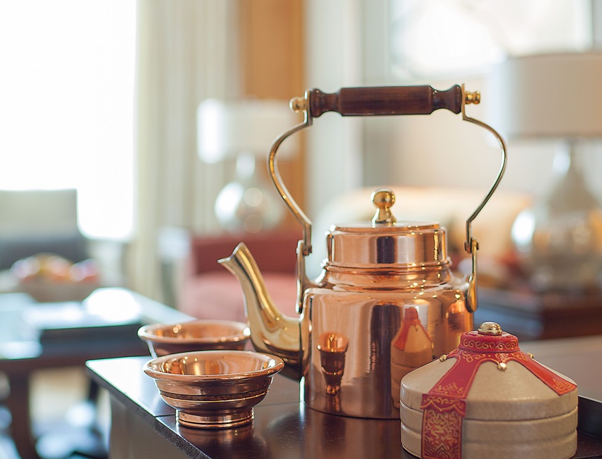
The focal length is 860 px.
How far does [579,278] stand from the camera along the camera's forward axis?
2.60 m

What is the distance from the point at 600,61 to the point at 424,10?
2272 millimetres

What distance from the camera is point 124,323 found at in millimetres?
2893

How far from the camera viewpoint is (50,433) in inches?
115

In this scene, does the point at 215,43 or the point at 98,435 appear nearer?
the point at 98,435

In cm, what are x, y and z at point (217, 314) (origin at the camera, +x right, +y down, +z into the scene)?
(-38, 38, 388)

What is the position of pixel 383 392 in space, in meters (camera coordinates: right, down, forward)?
(0.08, 0.16, 0.83)

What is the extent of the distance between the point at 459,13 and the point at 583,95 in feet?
6.54

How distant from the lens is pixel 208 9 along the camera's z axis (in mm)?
5847

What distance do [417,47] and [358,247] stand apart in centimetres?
394

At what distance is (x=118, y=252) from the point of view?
193 inches

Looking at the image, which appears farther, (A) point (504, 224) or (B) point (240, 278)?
(A) point (504, 224)

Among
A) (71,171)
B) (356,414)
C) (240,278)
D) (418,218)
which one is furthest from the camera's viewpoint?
(71,171)

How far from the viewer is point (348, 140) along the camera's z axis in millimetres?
5387

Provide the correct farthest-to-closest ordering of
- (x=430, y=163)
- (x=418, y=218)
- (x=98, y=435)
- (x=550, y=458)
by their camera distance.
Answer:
(x=430, y=163) → (x=418, y=218) → (x=98, y=435) → (x=550, y=458)

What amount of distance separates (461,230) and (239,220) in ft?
5.67

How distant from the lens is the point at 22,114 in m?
5.39

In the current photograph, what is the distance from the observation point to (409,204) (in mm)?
3960

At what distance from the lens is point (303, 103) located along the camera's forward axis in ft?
3.05

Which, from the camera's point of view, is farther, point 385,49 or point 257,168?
point 257,168

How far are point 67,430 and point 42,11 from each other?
3.30 m

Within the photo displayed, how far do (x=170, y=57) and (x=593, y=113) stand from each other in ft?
12.5

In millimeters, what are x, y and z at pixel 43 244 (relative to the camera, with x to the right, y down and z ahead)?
(-1471, 87, 4909)
